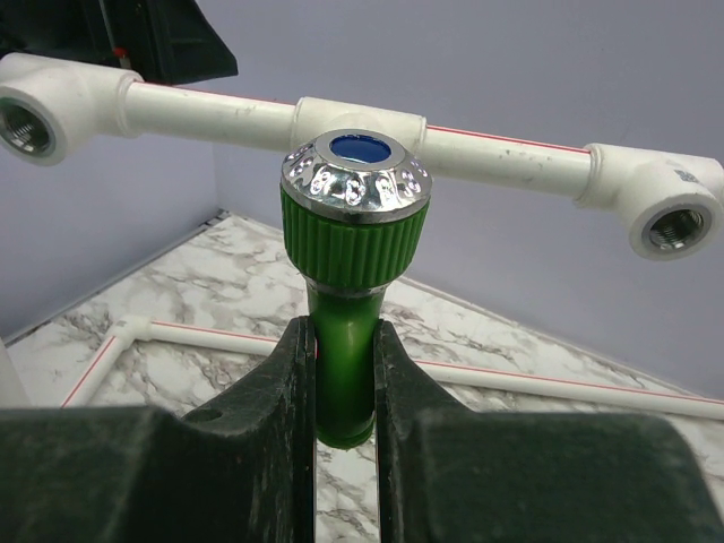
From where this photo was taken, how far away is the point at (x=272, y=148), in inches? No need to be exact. About 9 in.
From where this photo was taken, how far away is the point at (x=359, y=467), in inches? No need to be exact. About 19 in.
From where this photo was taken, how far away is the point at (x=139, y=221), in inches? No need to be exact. About 30 in.
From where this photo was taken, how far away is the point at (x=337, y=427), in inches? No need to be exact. About 5 in.
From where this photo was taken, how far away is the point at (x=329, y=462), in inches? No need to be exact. About 19 in.
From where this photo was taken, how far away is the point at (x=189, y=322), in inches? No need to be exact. About 25 in.
